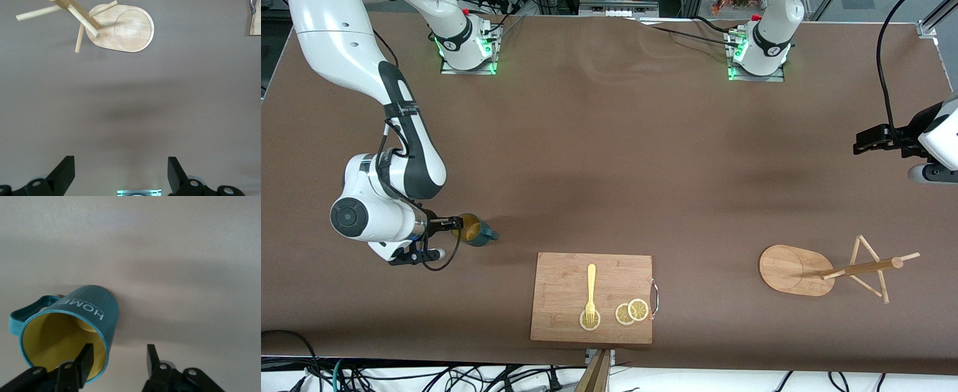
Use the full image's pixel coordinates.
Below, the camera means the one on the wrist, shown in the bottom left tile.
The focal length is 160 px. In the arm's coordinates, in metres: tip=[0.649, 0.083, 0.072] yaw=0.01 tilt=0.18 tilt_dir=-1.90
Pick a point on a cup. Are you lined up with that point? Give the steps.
Cup: at (87, 308)
Spot straight below the gripper: (126, 322)
Gap right in the image ~ -0.028 m
Gap up in the image ~ 0.051 m
Image right, in the arm's axes = (cos(yaw), sin(yaw)) = (cos(0.01), sin(0.01)) = (1.000, 0.010)
Image up, in the arm's axes = (-sin(yaw), cos(yaw)) = (-0.010, 1.000)
Move = gap right * image right + gap up * image up = -0.028 * (1.000, 0.010) + 0.051 * (-0.010, 1.000) = (-0.029, 0.051) m
New position = tip + move = (0.649, 0.083) + (-0.029, 0.051) = (0.620, 0.134) m
Distance to move = sqrt((-0.029)**2 + 0.051**2) = 0.059 m
Lined up (within 0.02 m)? 0.059 >= 0.02, so no
